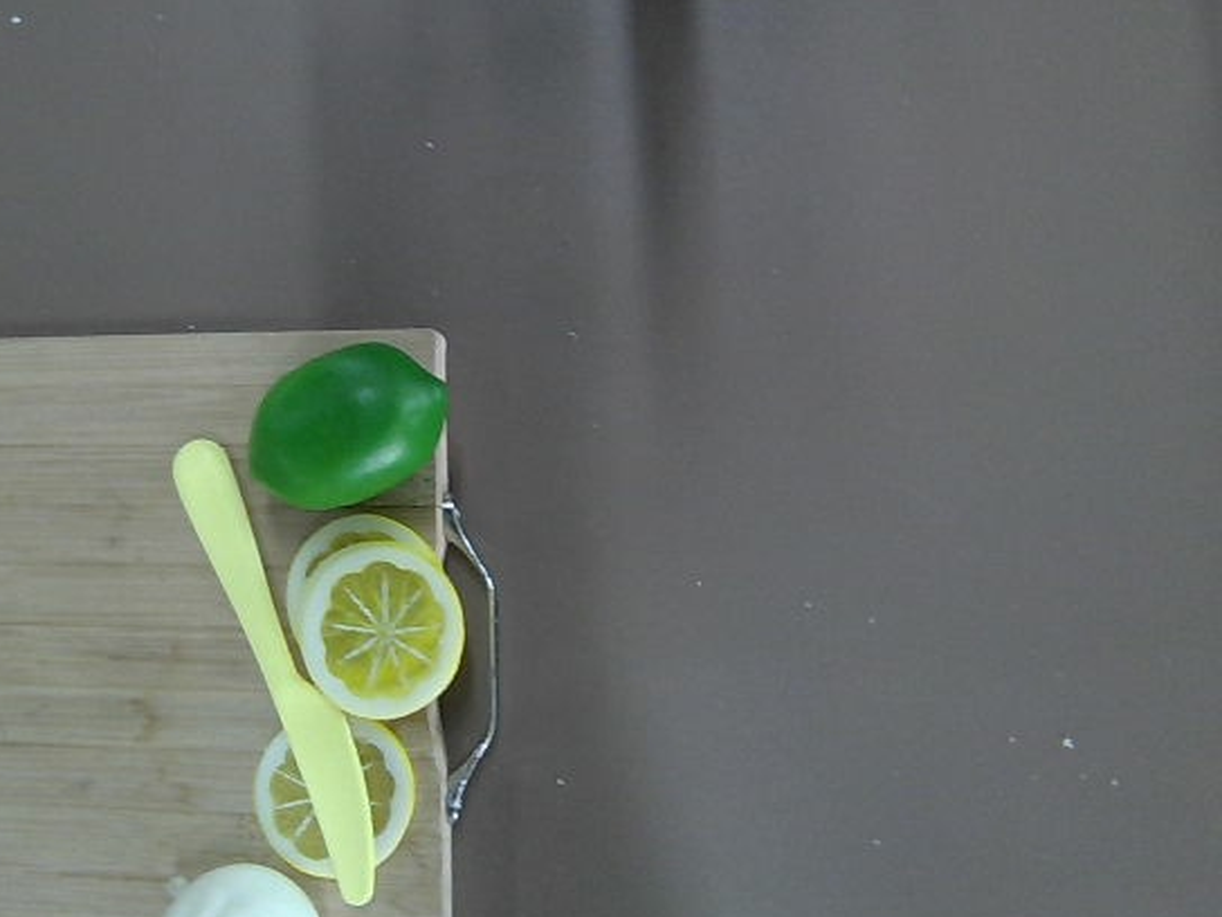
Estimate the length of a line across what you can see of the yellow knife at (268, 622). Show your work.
True size ≈ 16.8 cm
Endpoints: (195, 442), (374, 881)
Apparent size = √((374 − 195)² + (881 − 442)²) = 474 px
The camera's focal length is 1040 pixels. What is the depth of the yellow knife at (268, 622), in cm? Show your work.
Depth = focal length × true size ÷ apparent size = 1040 × 16.8 ÷ 474 = 36.9 cm
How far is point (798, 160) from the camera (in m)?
0.38
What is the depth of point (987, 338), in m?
0.37
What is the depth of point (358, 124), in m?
0.40
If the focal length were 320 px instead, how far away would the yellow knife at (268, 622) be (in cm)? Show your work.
Depth = focal length × true size ÷ apparent size = 320 × 16.8 ÷ 474 = 11.3 cm
